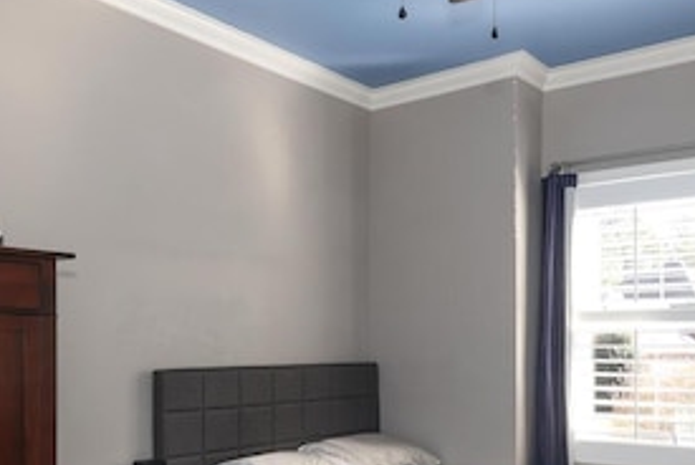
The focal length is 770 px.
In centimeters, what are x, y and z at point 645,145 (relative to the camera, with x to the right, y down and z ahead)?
(170, -48, 436)

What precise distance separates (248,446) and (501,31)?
2583 millimetres

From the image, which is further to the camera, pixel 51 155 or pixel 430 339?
pixel 430 339

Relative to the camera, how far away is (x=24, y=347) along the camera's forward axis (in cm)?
268

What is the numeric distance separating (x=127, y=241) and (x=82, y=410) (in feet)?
2.71

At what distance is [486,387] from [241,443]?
1.49m

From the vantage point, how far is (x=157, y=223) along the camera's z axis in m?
3.91

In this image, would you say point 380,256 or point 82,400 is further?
point 380,256

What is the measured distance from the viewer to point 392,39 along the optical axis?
437 centimetres

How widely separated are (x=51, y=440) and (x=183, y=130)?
1884mm

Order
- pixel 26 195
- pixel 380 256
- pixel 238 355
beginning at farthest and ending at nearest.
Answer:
pixel 380 256, pixel 238 355, pixel 26 195

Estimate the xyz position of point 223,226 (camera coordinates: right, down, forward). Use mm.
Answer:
(-658, -16, 4237)

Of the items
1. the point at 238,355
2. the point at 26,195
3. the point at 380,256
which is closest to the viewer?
the point at 26,195

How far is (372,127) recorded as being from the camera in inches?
207

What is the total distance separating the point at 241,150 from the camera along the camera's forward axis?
4.39 metres

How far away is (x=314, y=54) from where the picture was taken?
465 cm

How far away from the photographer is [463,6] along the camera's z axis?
155 inches

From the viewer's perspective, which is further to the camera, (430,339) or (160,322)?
(430,339)

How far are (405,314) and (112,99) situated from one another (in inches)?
84.7

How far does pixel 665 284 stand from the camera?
4.14 m

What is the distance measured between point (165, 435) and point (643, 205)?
9.41ft

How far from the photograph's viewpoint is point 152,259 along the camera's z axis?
3866mm

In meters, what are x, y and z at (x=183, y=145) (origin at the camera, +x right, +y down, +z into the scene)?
(-0.83, -0.42, 4.09)
